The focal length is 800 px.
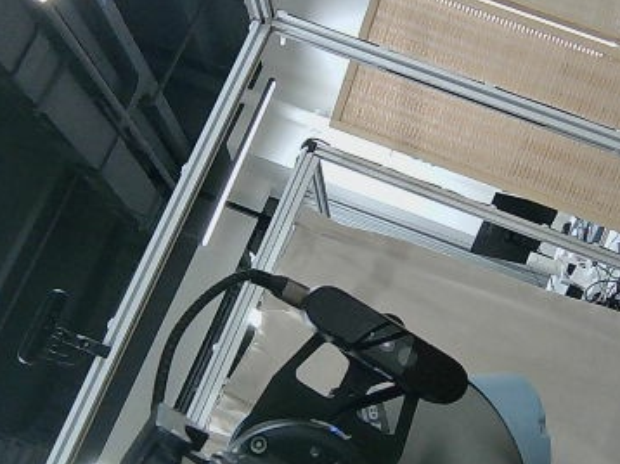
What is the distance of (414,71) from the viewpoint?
1.389 metres

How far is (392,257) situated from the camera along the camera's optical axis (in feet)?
6.351

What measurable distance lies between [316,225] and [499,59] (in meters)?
0.589

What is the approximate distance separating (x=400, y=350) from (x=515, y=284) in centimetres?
157.4

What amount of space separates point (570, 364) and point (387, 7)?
3.081ft

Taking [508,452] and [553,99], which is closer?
[508,452]

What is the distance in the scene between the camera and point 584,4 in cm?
189.3

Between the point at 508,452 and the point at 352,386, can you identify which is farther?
the point at 508,452

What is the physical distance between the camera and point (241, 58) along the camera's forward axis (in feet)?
4.619

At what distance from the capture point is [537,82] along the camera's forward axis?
5.895 feet

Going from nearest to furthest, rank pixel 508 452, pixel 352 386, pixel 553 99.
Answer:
pixel 352 386 → pixel 508 452 → pixel 553 99

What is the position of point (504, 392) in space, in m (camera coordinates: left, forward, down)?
(-0.121, 0.488, 0.100)

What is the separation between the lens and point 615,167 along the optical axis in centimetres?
182.5

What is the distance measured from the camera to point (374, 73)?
6.297 feet

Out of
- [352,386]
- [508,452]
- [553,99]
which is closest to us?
[352,386]

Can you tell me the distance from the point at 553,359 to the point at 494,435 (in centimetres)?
145.6

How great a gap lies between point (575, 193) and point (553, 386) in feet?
1.498

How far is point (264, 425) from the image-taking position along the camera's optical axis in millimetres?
387

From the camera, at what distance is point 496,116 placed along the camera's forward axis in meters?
1.875

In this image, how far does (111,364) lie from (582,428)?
3.553 feet

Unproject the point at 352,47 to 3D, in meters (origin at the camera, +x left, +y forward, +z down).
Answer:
(-0.075, 1.410, -0.325)

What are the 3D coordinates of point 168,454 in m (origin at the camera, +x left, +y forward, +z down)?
(0.051, 0.296, 0.081)
